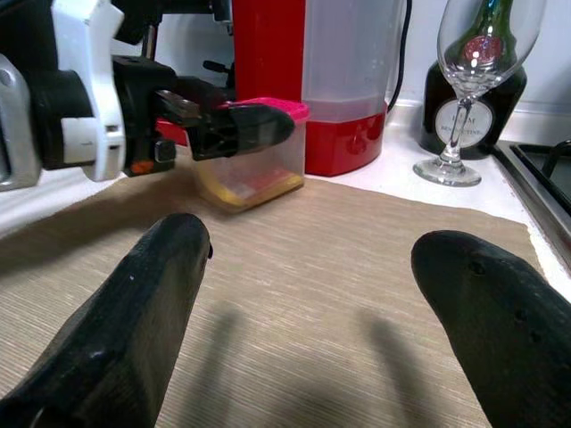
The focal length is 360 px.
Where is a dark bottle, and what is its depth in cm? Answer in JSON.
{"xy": [491, 111], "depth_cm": 38.5}
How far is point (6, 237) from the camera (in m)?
0.234
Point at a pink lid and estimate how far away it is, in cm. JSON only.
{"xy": [298, 111], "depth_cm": 27.8}
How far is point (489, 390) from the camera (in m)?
0.075
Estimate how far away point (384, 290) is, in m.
0.203
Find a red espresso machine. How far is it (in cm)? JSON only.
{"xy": [324, 53], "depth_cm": 30.8}
